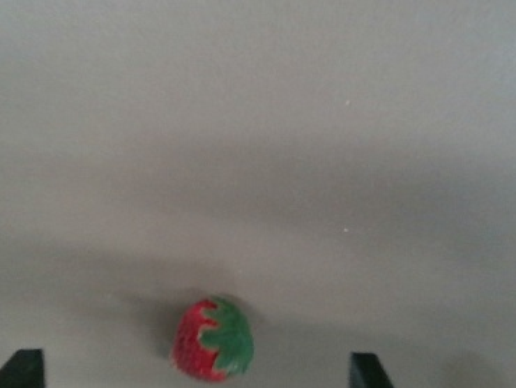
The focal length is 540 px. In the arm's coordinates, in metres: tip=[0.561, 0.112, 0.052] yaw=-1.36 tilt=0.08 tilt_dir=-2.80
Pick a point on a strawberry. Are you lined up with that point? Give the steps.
Strawberry: pixel (214, 339)
Spot straight below the gripper: (206, 311)
Error right in the picture ≈ 0.003 m
Error up in the picture ≈ -0.008 m
Picture right, in the arm's axes = (cos(yaw), sin(yaw)) = (cos(-1.36), sin(-1.36)) = (0.209, -0.978)
Picture up, in the arm's axes = (-sin(yaw), cos(yaw)) = (0.978, 0.209)
Move = error right × picture right + error up × picture up = 0.003 × (0.209, -0.978) + (-0.008) × (0.978, 0.209) = (-0.007, -0.005) m
New position = tip + move = (0.561, 0.112) + (-0.007, -0.005) = (0.554, 0.107) m
Distance to move = √((-0.007)² + (-0.005)²) = 0.009 m
Lined up (within 0.02 m)? 0.009 < 0.02, so yes
